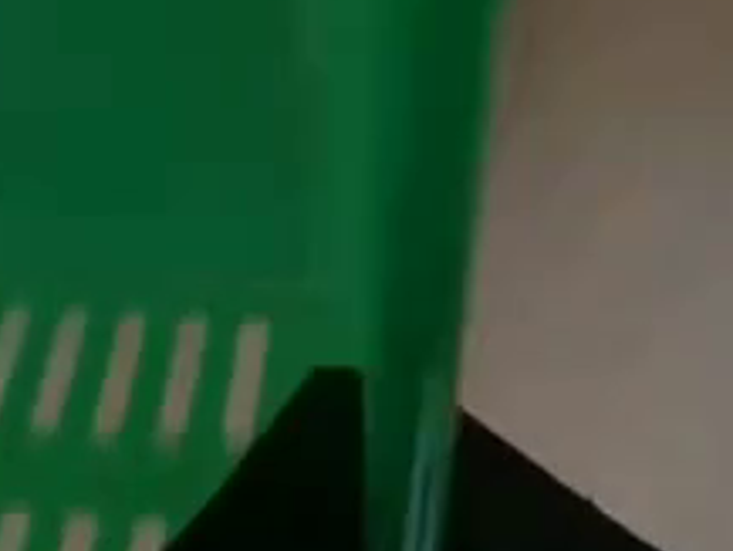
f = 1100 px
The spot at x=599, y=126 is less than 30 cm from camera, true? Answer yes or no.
yes
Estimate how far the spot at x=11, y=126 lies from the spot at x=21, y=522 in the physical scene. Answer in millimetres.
About 52 mm apart.
